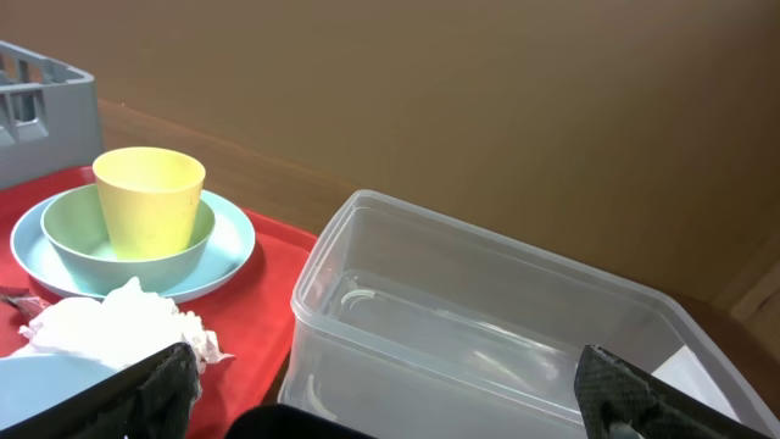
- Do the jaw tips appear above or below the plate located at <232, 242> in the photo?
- Below
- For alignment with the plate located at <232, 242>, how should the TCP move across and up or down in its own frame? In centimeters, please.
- Left: 14.7 cm and down: 10.4 cm
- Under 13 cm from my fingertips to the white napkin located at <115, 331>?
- No
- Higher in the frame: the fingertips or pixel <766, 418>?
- The fingertips
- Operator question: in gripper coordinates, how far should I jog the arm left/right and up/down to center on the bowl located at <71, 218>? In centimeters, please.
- Left: 25.1 cm and down: 5.8 cm
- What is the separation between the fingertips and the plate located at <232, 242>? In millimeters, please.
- 312 mm
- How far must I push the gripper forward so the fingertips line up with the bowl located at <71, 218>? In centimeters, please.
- 20.8 cm
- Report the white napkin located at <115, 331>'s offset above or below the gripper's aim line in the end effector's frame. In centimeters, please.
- Down: 7.7 cm
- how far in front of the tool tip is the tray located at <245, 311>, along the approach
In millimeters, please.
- 192 mm
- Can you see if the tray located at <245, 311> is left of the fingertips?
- Yes
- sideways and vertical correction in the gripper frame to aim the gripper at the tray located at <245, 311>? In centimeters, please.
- Left: 11.8 cm and down: 13.4 cm
